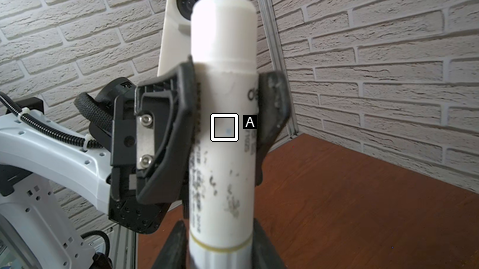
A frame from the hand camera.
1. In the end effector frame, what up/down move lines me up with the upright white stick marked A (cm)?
Up: 6 centimeters.
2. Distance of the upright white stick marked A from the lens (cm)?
Around 6 centimeters.
